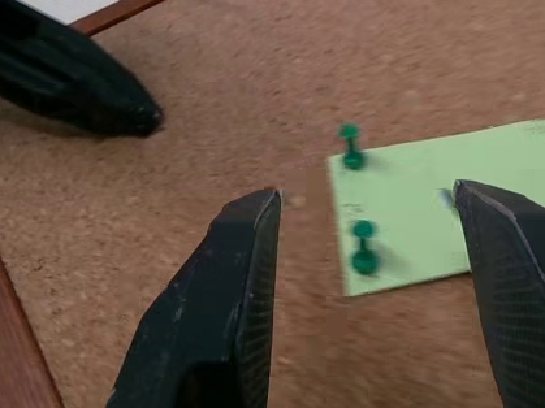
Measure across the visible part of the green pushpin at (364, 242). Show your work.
Actual size ≈ 1.4 cm
Opposite edges: (364, 220), (364, 274)
Size in the image = 274 − 220 = 54 px
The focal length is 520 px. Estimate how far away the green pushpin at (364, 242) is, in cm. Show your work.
Depth = focal length × actual size ÷ size in the image = 520 × 1.4 ÷ 54 = 13.5 cm
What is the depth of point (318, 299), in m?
0.132
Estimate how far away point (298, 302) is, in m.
0.133
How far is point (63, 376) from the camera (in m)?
0.127
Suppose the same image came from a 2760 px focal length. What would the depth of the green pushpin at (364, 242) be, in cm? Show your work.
Depth = focal length × actual size ÷ size in the image = 2760 × 1.4 ÷ 54 = 71.6 cm
